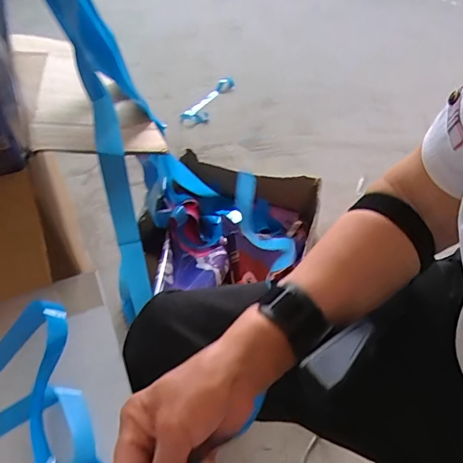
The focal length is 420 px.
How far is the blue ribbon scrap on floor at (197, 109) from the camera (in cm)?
154.3
